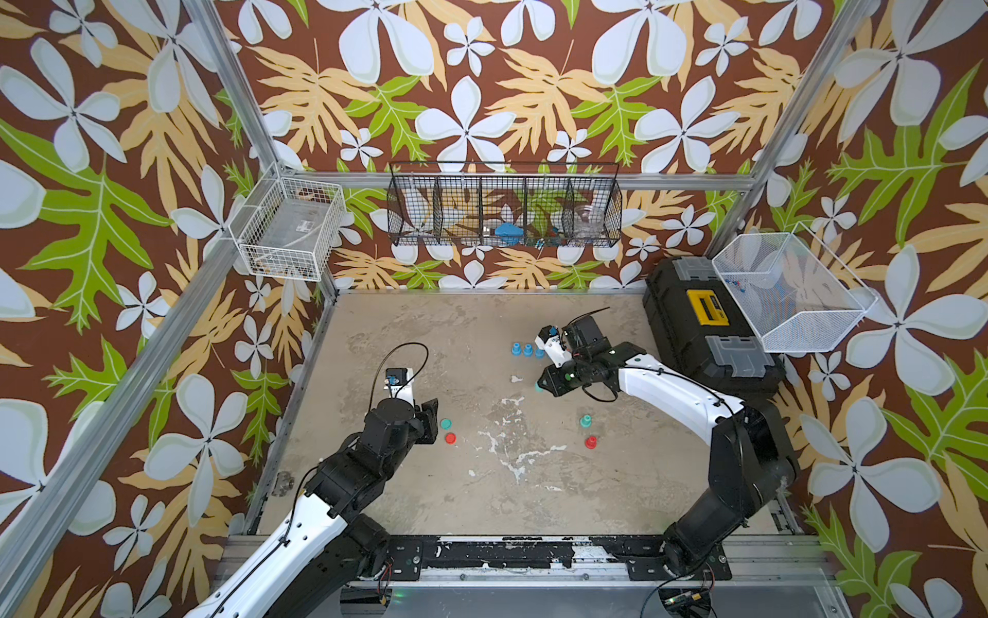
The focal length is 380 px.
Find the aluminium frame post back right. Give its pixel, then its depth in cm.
(777, 155), 88.4 cm
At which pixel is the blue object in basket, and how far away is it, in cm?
(509, 232), 96.5 cm
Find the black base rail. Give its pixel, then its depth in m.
(404, 559), 0.754 m
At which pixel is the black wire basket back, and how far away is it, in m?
(506, 205), 1.034 m
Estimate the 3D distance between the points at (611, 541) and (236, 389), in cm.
85.9
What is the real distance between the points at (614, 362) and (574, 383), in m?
0.15
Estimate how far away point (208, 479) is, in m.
0.73
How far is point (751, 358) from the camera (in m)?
0.85
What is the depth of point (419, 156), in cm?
91.9
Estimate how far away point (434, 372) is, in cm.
104.5
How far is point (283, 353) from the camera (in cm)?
100.2
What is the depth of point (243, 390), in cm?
82.6
